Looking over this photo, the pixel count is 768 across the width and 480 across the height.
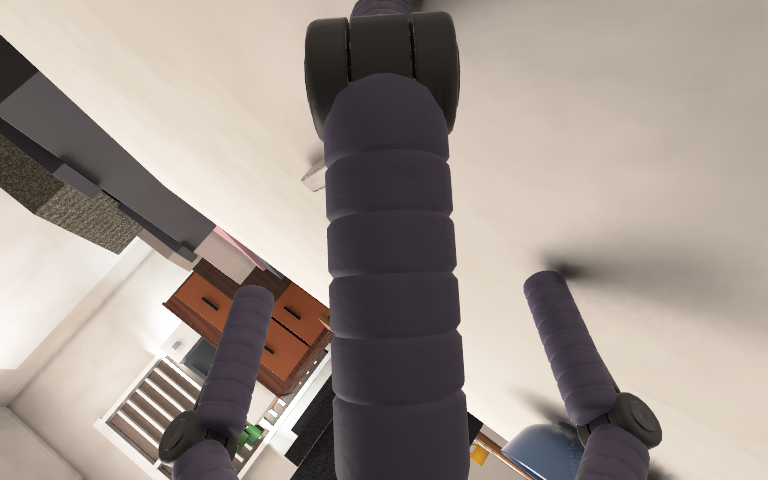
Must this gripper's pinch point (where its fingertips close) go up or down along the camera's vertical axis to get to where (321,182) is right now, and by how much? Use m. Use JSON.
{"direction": "up", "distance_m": 0.021}

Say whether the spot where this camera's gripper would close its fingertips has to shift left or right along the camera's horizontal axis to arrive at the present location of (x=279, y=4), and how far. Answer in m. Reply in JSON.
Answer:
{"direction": "left", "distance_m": 0.032}

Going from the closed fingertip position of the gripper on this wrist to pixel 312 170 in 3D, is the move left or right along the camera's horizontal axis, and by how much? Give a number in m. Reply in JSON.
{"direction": "left", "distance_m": 0.036}

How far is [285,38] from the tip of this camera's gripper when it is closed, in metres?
0.066

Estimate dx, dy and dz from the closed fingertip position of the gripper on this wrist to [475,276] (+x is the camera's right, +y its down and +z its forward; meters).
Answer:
(0.040, 0.022, 0.071)

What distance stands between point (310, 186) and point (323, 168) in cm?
3.6

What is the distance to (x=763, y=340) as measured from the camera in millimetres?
110

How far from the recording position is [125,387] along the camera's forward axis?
139.92 inches

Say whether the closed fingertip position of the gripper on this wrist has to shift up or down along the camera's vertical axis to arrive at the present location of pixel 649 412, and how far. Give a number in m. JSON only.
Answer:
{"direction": "down", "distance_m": 0.050}

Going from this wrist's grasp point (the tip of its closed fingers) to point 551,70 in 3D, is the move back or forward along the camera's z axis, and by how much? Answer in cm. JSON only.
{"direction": "back", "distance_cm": 5.0}

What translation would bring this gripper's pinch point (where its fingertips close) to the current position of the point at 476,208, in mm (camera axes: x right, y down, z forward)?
(28, -6, 15)

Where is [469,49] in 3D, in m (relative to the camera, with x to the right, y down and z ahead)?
(0.018, -0.040, 0.091)

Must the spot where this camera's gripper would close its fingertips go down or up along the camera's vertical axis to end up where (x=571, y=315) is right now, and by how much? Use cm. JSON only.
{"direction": "down", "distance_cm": 2.8}

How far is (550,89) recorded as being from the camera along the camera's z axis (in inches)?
3.40

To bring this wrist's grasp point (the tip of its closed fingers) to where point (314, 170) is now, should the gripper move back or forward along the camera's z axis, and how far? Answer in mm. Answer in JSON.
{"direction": "forward", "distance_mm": 60}

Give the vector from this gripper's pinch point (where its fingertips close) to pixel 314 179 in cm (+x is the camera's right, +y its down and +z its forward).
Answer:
(-3.5, -2.3, 6.8)

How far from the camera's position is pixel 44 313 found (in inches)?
120.59

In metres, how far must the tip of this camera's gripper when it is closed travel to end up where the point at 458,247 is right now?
0.062
